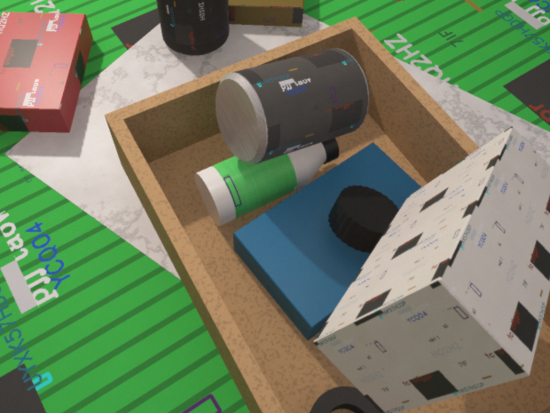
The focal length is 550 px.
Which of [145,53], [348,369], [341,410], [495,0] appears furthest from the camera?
[495,0]

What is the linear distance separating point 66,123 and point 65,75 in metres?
0.047

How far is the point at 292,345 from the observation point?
442mm

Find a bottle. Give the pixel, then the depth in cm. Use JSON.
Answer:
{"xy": [260, 181], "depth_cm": 46.8}

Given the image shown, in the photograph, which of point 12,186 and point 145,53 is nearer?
point 12,186

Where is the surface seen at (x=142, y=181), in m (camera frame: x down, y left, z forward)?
(-0.020, 0.105, 0.431)

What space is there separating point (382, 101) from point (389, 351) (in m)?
0.303

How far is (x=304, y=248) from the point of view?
1.469 ft

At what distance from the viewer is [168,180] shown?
0.518 m

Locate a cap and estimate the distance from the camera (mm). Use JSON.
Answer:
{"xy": [361, 217], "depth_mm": 420}

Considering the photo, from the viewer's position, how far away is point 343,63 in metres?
0.447

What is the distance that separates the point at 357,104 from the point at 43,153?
0.309 meters

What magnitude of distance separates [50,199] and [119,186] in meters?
0.065

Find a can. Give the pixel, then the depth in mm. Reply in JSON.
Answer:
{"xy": [291, 104], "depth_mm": 414}

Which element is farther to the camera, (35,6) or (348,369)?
(35,6)

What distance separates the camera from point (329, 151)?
50.1cm

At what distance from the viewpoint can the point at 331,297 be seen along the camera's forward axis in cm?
42.7

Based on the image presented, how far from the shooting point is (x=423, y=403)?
12.03 inches

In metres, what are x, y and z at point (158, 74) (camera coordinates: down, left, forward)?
(-0.144, 0.127, 0.592)

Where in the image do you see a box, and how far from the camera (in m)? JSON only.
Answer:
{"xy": [32, 73], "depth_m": 0.538}

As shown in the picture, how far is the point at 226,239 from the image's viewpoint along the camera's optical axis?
19.25 inches
